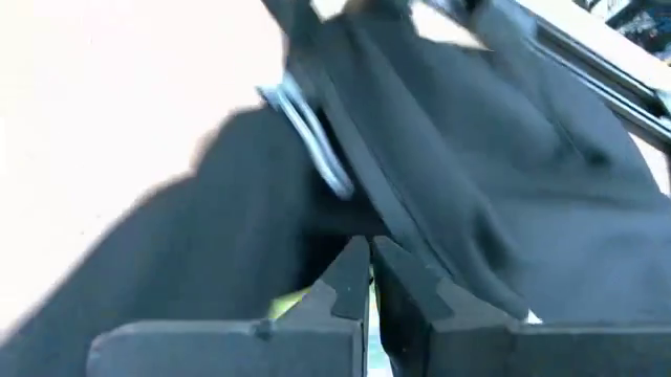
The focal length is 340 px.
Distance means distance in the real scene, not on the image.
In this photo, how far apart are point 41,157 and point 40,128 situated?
0.065 ft

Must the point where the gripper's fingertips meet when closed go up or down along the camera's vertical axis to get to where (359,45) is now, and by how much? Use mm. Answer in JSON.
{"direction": "up", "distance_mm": 86}

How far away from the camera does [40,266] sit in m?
0.18

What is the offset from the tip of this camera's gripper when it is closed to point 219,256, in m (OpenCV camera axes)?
(-0.068, 0.014, 0.059)

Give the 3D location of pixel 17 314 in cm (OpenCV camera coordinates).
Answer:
(-16.0, 6.3, 17.0)

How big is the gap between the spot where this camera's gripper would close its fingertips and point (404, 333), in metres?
0.04

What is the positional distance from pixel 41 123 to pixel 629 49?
66.2cm

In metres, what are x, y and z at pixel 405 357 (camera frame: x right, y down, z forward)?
(0.014, 0.035, 0.071)

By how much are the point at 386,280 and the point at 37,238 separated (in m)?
0.20

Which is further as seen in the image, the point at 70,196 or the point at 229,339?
the point at 70,196

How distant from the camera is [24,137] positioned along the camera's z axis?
200 mm

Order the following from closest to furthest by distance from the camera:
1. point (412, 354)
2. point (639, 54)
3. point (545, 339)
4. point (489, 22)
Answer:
point (545, 339), point (412, 354), point (489, 22), point (639, 54)

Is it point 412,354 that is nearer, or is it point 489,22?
point 412,354

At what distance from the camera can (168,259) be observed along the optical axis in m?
0.16

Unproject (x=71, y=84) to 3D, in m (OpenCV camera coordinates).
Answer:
(-0.172, -0.069, 0.220)

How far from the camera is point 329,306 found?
6.2 cm

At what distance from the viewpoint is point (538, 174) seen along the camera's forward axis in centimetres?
17.6

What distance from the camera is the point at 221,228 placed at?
0.17 meters

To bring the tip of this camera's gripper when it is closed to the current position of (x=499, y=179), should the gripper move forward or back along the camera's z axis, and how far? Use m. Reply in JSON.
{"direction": "forward", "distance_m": 0.061}

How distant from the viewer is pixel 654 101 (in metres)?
0.43

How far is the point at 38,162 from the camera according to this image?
19.8cm

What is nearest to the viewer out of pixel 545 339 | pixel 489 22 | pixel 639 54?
pixel 545 339

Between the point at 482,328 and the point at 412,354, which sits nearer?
the point at 482,328

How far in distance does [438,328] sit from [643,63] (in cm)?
61.1

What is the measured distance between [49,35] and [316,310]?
28.0 centimetres

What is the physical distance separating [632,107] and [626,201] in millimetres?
313

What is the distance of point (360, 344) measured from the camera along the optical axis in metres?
0.04
